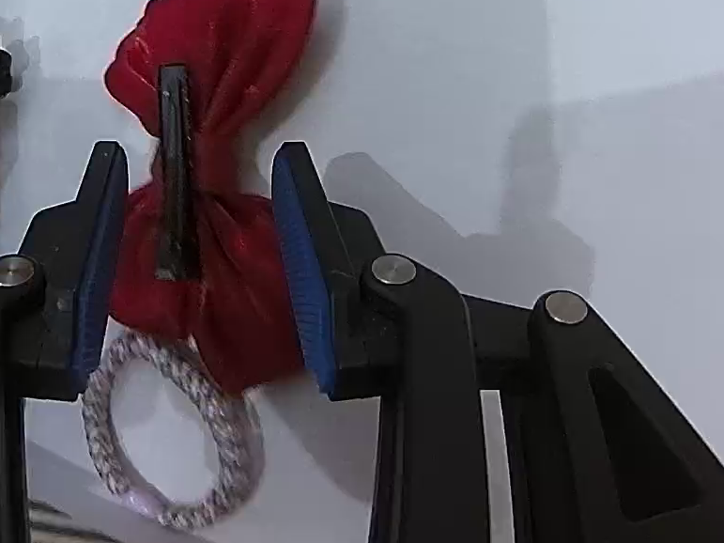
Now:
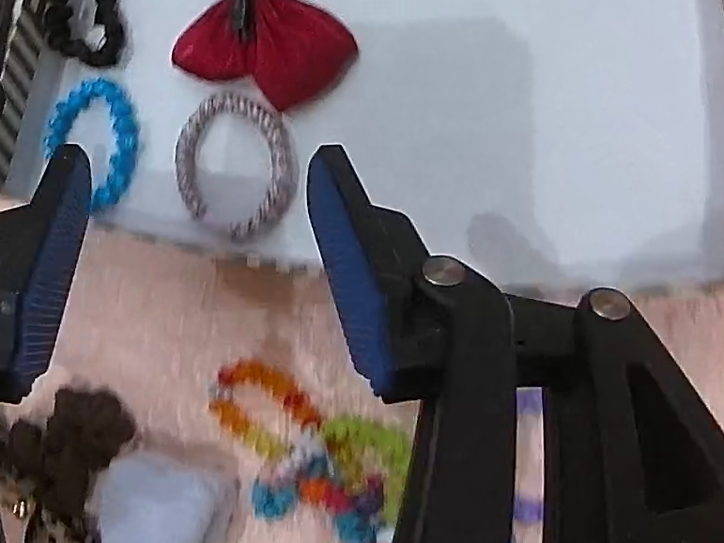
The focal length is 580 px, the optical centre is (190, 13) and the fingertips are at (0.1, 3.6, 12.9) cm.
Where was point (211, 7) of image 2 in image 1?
[127, 190]
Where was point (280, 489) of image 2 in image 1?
out of view
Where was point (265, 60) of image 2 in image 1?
[211, 308]
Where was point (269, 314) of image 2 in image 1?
out of view
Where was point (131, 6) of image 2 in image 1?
[13, 149]
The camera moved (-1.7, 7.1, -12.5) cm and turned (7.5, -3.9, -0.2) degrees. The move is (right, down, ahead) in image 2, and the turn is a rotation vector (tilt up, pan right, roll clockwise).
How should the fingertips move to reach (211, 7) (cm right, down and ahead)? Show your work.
In image 1: (127, 190)
Lens distortion: small
Corrected for the turn = (127, 190) rotated by (-7.5, 3.9, 0.2) degrees = (164, 276)
Disparity in y = 276 - 7 = 269 px
Pixels from centre = 276 - 13 = 263 px
Depth = (focal length * move down - pixels from centre * move ahead) / disparity = (580 * 7.1 - 263 * (-12.5)) / 269 = (4118 - (-3287.5)) / 269 = 7405.5 / 269 = 27.5 cm
Right of the camera = (x - centre x) * depth / focal length = (211 - 190) * 27.5 / 580 = 1.0 cm
Down from the camera = (y - centre y) * depth / focal length = (7 - 13) * 27.5 / 580 = -0.3 cm
From the fingertips = (right, down, depth) - fingertips = (1.0, -0.3, 27.5) - (0.1, 3.6, 12.9) = (0.9, -3.9, 14.6) cm
Is that point where the fingertips would close? no
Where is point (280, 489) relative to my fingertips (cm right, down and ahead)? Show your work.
In image 1: out of view, so can't triangulate
Depth ~ 16.5 cm
Right of the camera ~ 3.5 cm
Down from the camera ~ 18.3 cm
From the fingertips = (right, down, depth) - fingertips = (3.5, 18.3, 16.5) - (0.1, 3.6, 12.9) = (3.4, 14.7, 3.6) cm
Is that point where the fingertips would close? no
